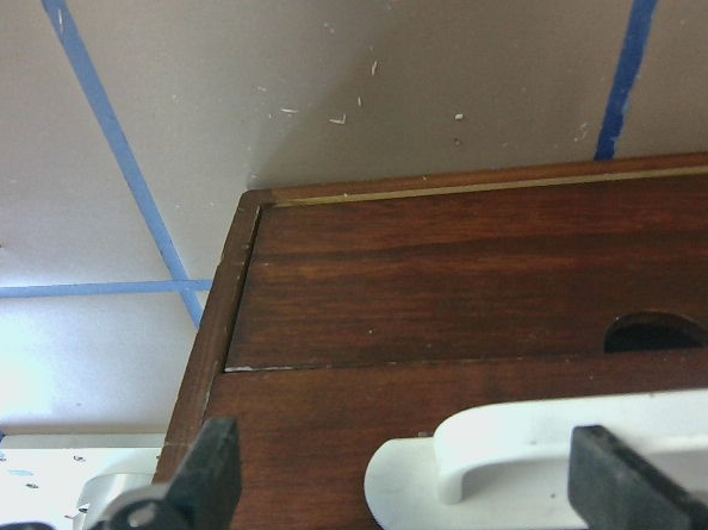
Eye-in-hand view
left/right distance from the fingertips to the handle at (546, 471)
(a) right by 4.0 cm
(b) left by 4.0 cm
(a) right by 4.0 cm
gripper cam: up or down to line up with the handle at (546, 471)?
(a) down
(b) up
(a) down
